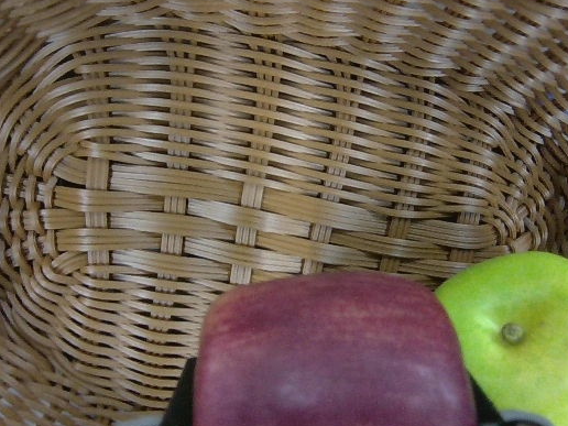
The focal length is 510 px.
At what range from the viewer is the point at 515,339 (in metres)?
0.191

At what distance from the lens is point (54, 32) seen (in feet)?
0.633

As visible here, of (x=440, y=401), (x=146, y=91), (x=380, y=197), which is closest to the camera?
(x=440, y=401)

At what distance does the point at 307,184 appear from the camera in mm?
222

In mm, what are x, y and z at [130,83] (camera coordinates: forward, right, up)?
(205, -62, 53)

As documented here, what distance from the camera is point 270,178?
221 mm

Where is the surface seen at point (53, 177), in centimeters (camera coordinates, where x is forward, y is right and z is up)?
(20.9, -9.4, 1.4)

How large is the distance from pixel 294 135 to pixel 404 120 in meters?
0.050

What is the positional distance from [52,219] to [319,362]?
0.135 meters

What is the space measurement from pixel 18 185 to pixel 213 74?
3.58 inches

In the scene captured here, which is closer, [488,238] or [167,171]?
[167,171]

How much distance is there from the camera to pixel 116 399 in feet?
0.755

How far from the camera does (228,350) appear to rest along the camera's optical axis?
14.0 centimetres

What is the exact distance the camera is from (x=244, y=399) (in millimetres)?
134

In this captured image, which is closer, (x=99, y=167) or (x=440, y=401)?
(x=440, y=401)

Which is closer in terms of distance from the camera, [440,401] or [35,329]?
[440,401]

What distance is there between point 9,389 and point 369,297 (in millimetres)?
160

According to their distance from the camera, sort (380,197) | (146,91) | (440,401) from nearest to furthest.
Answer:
(440,401) < (146,91) < (380,197)

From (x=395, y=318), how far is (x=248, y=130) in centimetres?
11.1

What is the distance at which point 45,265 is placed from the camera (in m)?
0.214

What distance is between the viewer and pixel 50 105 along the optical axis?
0.665 feet

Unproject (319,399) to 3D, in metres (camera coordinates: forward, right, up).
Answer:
(0.132, 0.009, -0.047)

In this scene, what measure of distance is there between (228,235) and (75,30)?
0.335ft
